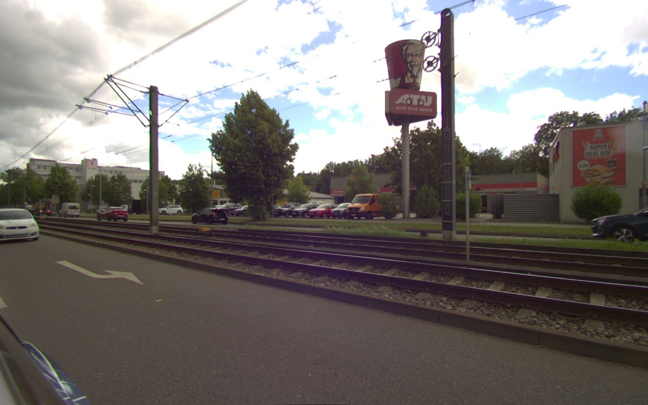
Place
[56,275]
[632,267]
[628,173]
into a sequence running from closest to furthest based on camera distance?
[632,267]
[56,275]
[628,173]

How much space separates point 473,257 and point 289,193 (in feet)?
156

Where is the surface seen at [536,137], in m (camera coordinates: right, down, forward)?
(46.22, -13.23, 71.46)

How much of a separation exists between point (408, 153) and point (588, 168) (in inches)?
493

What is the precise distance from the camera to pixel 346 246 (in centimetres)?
1049

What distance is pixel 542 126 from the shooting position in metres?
71.4

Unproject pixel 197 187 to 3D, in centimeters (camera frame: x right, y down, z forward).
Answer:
(-1775, -203, 4922)

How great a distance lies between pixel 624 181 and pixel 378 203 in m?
17.2

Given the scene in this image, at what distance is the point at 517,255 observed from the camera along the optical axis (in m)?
8.72

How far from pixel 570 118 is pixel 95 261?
8216 centimetres

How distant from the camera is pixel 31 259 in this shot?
1011 centimetres

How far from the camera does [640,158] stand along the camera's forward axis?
2242cm

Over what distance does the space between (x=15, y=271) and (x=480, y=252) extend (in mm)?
11993

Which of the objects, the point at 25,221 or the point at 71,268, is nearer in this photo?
the point at 71,268

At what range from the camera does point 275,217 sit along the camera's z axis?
35.9 m

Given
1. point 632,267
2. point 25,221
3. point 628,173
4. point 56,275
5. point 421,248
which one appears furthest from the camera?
point 628,173

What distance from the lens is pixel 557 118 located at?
69640mm

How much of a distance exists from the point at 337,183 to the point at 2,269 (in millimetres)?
72561

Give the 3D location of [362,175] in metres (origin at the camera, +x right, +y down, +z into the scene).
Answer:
(6.16, -3.59, 47.73)

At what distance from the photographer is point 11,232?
594 inches

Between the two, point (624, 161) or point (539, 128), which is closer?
point (624, 161)

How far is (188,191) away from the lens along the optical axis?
4949 centimetres
